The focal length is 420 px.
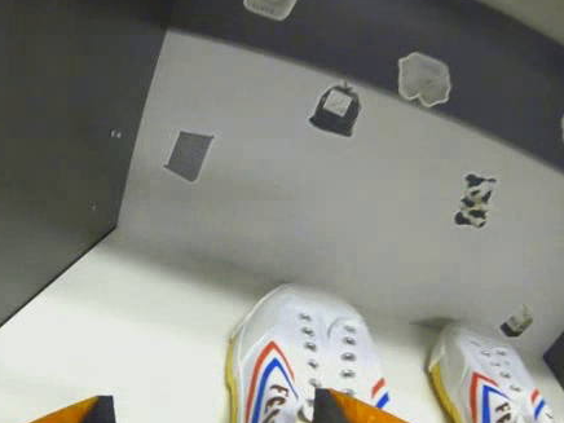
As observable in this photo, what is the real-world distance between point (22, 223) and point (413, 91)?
29.1cm

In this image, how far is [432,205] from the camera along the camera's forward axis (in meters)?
0.33

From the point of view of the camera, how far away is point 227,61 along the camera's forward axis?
0.30 meters

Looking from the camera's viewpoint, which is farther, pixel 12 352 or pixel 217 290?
pixel 217 290

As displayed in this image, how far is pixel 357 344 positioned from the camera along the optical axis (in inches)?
10.11

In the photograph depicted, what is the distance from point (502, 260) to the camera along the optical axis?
1.138 feet

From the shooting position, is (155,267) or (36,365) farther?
(155,267)

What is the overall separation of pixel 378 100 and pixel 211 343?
9.30 inches

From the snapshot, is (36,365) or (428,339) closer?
(36,365)

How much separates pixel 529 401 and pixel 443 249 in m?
0.17

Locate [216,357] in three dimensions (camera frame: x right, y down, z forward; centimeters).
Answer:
(-3.9, 10.7, 24.9)

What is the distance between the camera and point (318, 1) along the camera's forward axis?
0.920 feet

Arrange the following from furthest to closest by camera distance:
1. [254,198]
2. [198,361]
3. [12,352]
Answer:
[254,198] → [198,361] → [12,352]

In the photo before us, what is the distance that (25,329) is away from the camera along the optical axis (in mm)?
198

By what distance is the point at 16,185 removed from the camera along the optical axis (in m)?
0.17

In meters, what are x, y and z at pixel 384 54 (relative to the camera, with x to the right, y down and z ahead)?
(0.084, -0.135, 0.294)

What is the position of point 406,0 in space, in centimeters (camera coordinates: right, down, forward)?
(10.5, -18.5, 27.7)

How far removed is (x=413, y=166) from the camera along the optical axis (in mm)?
323

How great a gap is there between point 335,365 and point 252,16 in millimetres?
283

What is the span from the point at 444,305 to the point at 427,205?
0.12 m

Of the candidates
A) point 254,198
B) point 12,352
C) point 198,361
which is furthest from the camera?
point 254,198

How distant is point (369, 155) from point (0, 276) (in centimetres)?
27.4

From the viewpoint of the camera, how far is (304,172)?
329 mm
